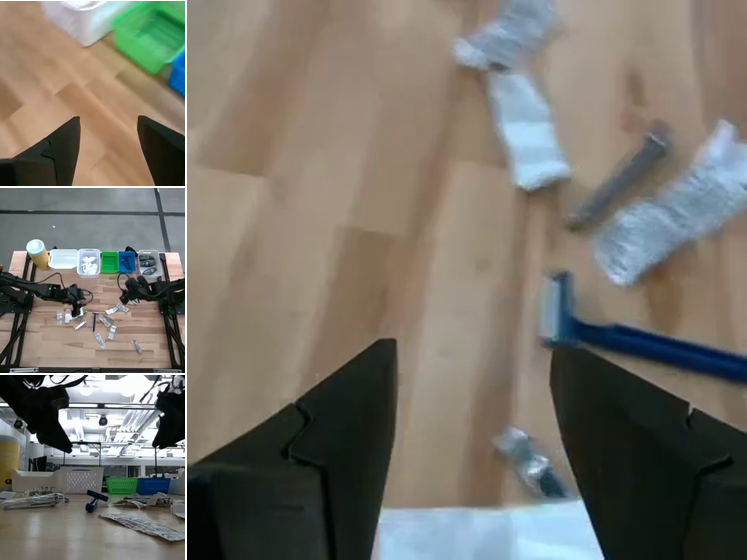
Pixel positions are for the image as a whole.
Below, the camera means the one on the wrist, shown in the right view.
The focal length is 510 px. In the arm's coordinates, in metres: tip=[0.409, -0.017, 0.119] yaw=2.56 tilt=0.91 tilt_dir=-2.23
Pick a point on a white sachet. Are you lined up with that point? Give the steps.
White sachet: pixel (526, 128)
Spot straight below the gripper: (436, 469)
Offset right in the picture ≈ 0.048 m
Offset up in the picture ≈ 0.171 m
Picture right, in the arm's axes = (cos(yaw), sin(yaw)) = (cos(2.56), sin(2.56)) = (-0.836, 0.549)
Picture up, in the arm's axes = (-sin(yaw), cos(yaw)) = (-0.549, -0.836)
Move = offset right × picture right + offset up × picture up = 0.048 × (-0.836, 0.549) + 0.171 × (-0.549, -0.836) = (-0.134, -0.117) m
Goal = tip + move = (0.409, -0.017) + (-0.134, -0.117) = (0.275, -0.134) m
Length of the move = √((-0.134)² + (-0.117)²) = 0.178 m
Lined up (within 0.02 m)? 0.178 ≥ 0.02, so no
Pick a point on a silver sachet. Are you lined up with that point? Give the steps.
Silver sachet: pixel (689, 202)
Spot straight below the gripper: (436, 469)
Offset right in the picture ≈ 0.127 m
Offset up in the picture ≈ 0.125 m
Picture right, in the arm's axes = (cos(yaw), sin(yaw)) = (cos(2.56), sin(2.56)) = (-0.836, 0.549)
Picture up, in the arm's axes = (-sin(yaw), cos(yaw)) = (-0.549, -0.836)
Move = offset right × picture right + offset up × picture up = 0.127 × (-0.836, 0.549) + 0.125 × (-0.549, -0.836) = (-0.175, -0.035) m
Goal = tip + move = (0.409, -0.017) + (-0.175, -0.035) = (0.234, -0.052) m
Length of the move = √((-0.175)² + (-0.035)²) = 0.178 m
Lined up (within 0.02 m)? 0.178 ≥ 0.02, so no
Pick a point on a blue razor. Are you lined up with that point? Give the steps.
Blue razor: pixel (661, 346)
Spot straight below the gripper: (436, 469)
Offset right in the picture ≈ 0.096 m
Offset up in the picture ≈ 0.049 m
Picture right, in the arm's axes = (cos(yaw), sin(yaw)) = (cos(2.56), sin(2.56)) = (-0.836, 0.549)
Picture up, in the arm's axes = (-sin(yaw), cos(yaw)) = (-0.549, -0.836)
Move = offset right × picture right + offset up × picture up = 0.096 × (-0.836, 0.549) + 0.049 × (-0.549, -0.836) = (-0.107, 0.012) m
Goal = tip + move = (0.409, -0.017) + (-0.107, 0.012) = (0.302, -0.005) m
Length of the move = √((-0.107)² + 0.012²) = 0.108 m
Lined up (within 0.02 m)? 0.108 ≥ 0.02, so no
